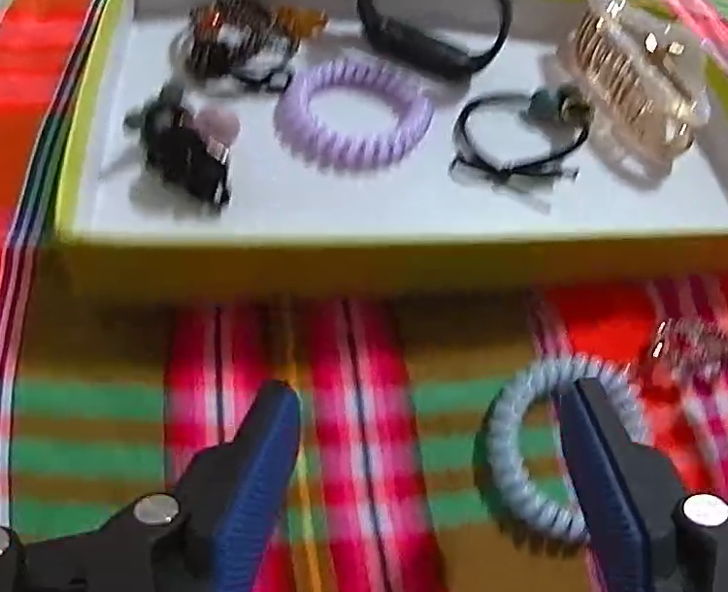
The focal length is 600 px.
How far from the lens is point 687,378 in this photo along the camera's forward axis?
0.18m

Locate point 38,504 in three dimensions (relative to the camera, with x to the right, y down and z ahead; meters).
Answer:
(-0.082, 0.053, 0.127)

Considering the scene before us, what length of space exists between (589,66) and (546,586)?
0.22m

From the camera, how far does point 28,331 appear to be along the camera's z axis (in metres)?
0.15

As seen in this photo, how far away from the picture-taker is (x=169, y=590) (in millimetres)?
72

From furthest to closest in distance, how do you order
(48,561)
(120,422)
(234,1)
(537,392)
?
(234,1) > (537,392) > (120,422) > (48,561)

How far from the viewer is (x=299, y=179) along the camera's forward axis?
192 mm

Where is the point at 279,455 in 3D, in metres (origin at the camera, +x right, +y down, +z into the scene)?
(-0.016, 0.029, 0.106)

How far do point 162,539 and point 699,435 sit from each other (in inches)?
6.70

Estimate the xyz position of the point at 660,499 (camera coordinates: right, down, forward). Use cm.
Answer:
(4.4, 3.2, 7.9)

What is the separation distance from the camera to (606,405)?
0.10m

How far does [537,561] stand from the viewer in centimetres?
14.5

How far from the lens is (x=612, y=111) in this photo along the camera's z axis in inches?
9.38

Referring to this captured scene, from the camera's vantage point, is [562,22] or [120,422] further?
[562,22]

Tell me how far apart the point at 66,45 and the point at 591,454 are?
23.3 cm

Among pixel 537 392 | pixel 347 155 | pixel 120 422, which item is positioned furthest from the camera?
pixel 347 155

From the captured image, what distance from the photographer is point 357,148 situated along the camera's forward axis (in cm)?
19.5

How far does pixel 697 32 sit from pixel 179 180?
357 millimetres

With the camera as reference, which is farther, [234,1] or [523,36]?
[523,36]

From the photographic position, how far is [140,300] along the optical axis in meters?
0.15

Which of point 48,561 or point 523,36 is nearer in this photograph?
point 48,561

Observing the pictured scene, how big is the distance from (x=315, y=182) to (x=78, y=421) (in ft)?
0.34

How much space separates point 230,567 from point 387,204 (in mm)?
137
